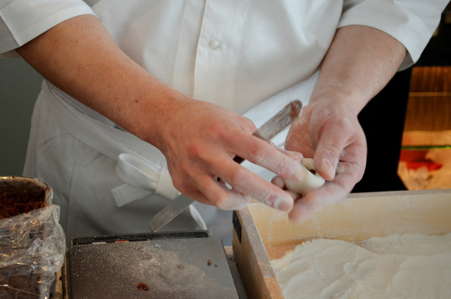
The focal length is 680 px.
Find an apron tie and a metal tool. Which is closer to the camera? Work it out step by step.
Apron tie: at (141, 180), depth ≈ 90.6 cm
Metal tool: at (259, 133), depth ≈ 71.6 cm
Comparison: 71.6 < 90.6
Answer: metal tool
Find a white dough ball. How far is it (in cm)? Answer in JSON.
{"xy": [309, 178], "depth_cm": 71.3}
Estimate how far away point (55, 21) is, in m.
0.778
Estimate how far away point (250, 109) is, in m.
0.912
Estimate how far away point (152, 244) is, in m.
0.753
